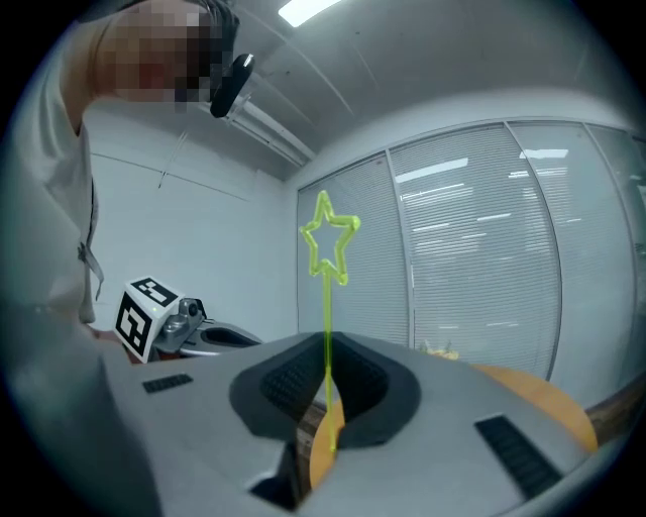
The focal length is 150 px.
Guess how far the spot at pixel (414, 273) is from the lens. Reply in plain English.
The camera is 952 mm from the spot at pixel (414, 273).

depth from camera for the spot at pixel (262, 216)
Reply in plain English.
Estimated at 1628 mm.

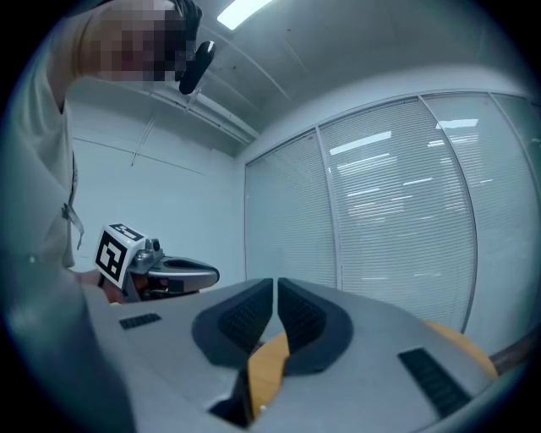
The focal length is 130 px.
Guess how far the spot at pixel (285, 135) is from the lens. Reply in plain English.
The camera is 1374 mm from the spot at pixel (285, 135).

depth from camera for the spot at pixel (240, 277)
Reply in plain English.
Estimated at 1531 mm.

